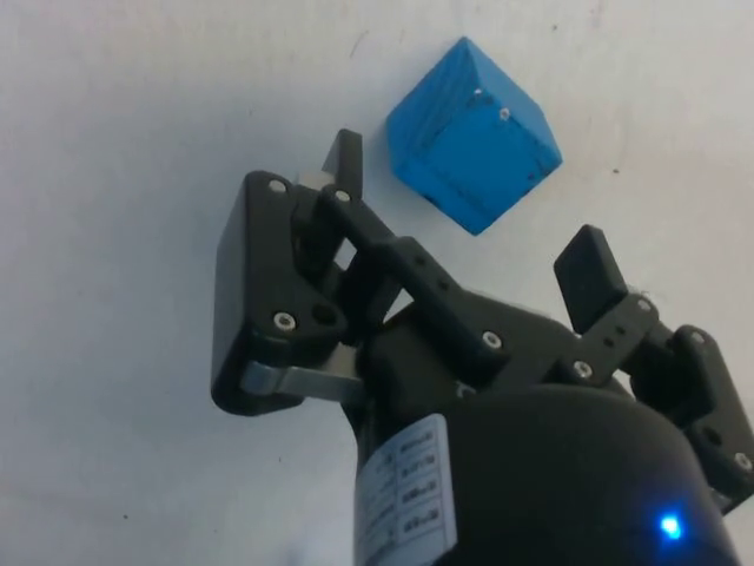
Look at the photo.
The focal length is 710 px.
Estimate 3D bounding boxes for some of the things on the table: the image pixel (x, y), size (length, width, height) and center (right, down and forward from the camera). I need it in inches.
1. blue cube: [467, 138], [2.0, 1.9, 2.1], [1.5, -2.5, 11.8] in

